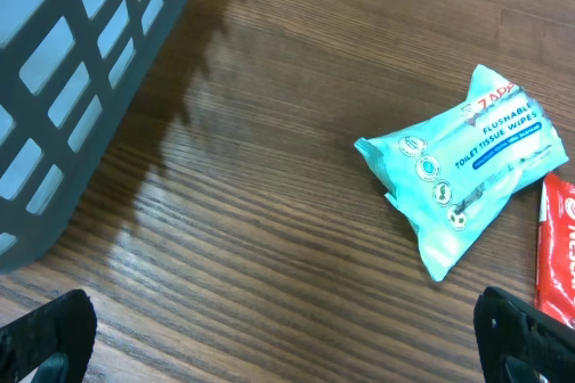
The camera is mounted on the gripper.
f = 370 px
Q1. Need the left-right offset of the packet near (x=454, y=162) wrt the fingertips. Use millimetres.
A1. right by 90 millimetres

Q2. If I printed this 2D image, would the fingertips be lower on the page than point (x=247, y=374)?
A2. no

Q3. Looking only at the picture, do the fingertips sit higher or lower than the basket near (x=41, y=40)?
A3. lower

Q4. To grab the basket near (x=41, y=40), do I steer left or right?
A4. left

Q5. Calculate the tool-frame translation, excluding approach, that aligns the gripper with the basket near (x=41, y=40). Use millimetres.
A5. left by 77 millimetres; up by 60 millimetres

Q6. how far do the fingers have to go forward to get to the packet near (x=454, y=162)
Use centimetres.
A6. 11.1 centimetres

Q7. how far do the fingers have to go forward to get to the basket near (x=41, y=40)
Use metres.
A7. 0.052 metres

